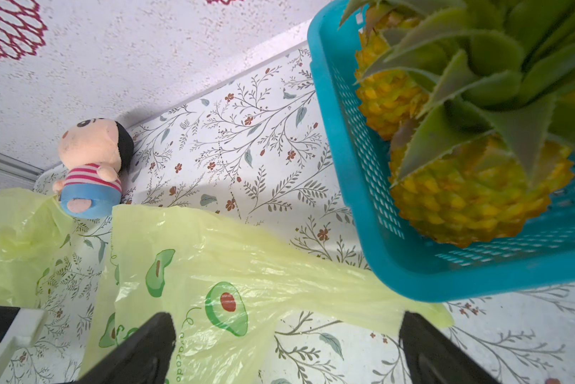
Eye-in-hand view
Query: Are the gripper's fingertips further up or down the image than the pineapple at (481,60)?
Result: Down.
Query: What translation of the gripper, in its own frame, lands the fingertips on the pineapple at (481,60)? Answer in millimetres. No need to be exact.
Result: Right by 71mm, up by 89mm, forward by 37mm.
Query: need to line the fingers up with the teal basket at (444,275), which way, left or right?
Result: Right.
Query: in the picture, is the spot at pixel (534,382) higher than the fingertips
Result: No.
